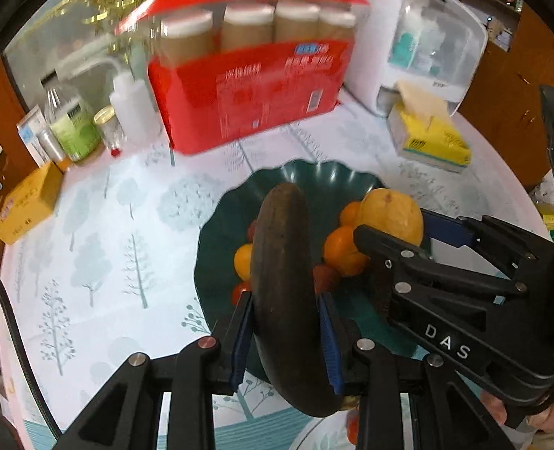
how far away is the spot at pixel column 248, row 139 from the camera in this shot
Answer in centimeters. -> 33
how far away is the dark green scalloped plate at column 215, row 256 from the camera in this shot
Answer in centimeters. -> 21
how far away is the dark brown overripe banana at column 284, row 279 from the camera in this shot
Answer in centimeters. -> 10
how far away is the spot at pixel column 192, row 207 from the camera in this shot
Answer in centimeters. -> 26
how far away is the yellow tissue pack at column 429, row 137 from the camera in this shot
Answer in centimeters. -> 28
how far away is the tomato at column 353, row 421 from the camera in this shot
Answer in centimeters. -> 14
